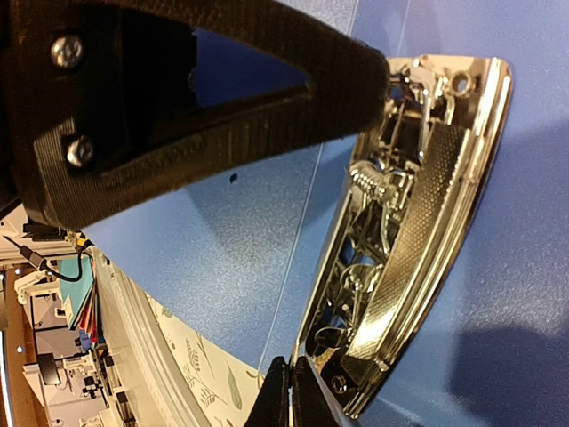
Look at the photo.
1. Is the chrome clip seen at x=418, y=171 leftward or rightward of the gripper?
right
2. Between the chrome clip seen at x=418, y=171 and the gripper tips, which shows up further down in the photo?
the gripper tips
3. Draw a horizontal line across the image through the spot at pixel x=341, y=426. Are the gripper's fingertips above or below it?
above
